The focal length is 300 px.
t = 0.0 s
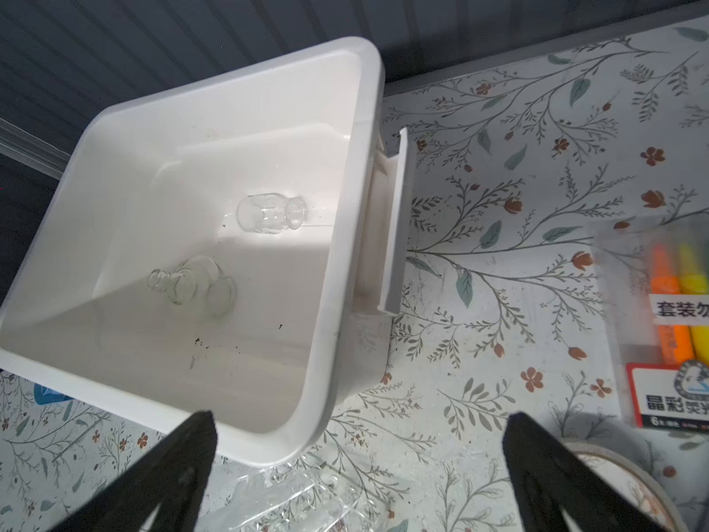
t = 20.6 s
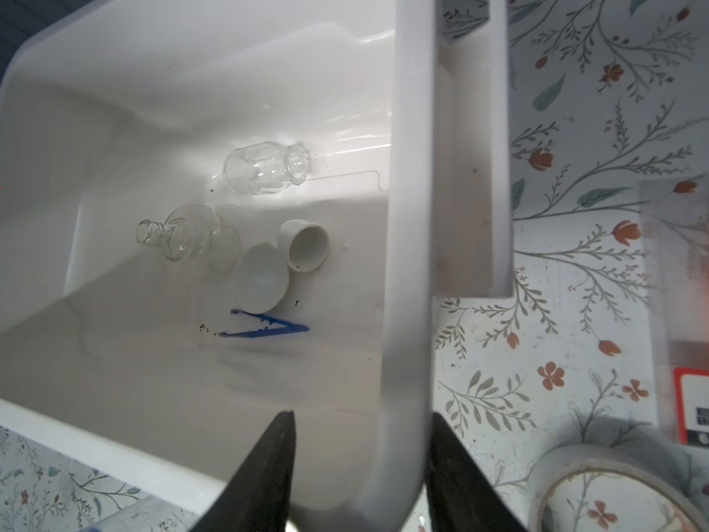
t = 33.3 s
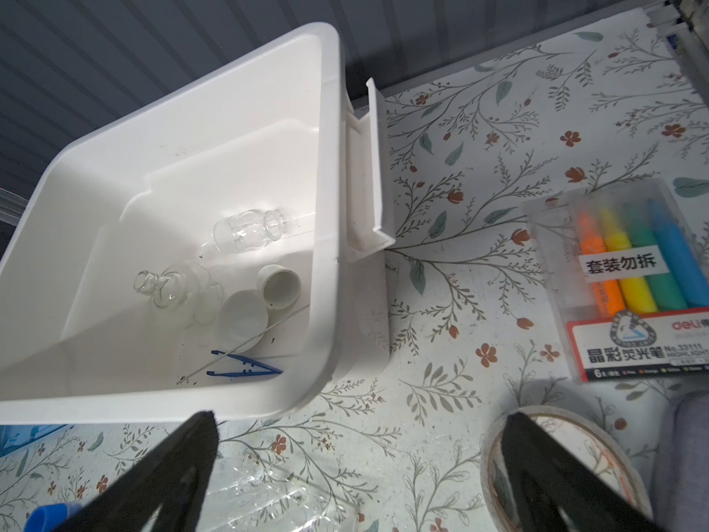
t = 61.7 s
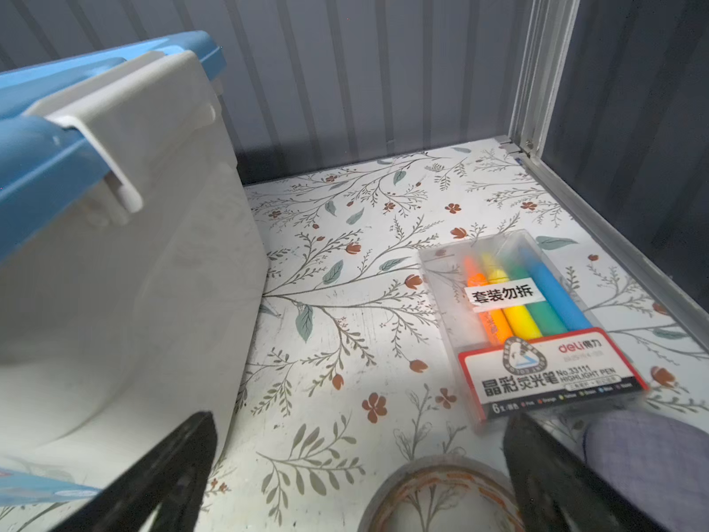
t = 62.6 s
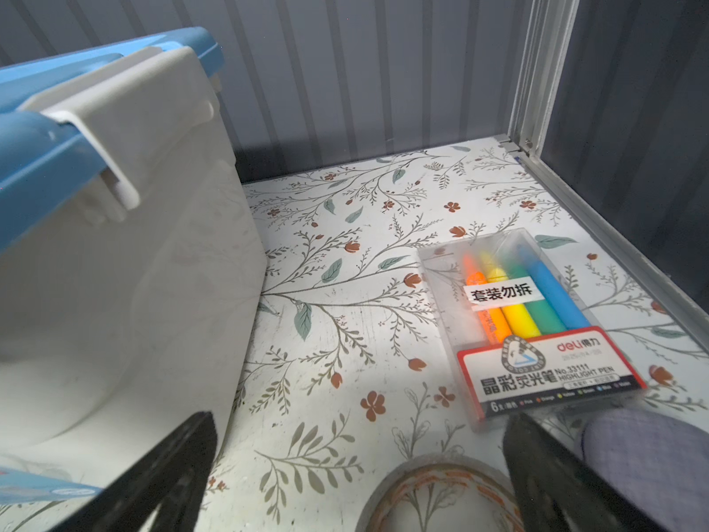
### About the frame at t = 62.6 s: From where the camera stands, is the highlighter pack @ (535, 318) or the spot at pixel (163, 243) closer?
The spot at pixel (163, 243).

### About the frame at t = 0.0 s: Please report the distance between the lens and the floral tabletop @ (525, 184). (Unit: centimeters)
29.1cm.

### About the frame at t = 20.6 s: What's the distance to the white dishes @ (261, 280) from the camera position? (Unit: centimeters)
29.4cm.

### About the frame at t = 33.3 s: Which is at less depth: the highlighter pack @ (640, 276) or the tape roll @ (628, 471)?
The tape roll.

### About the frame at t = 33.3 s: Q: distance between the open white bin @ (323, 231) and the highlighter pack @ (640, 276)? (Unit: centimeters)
23.4cm.

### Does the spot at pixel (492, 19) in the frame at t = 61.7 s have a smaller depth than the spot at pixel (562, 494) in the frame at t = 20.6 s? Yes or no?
No.

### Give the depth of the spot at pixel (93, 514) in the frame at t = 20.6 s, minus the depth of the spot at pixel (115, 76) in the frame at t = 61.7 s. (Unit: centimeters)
26.3cm.

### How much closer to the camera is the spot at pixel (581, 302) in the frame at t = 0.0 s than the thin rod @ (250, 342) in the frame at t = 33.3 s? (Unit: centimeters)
8.9cm.

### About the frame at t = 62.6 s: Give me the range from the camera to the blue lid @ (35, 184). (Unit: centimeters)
7.7cm.

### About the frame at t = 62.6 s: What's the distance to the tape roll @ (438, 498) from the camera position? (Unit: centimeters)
15.8cm.

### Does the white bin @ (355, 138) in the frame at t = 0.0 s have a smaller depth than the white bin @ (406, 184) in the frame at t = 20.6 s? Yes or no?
No.

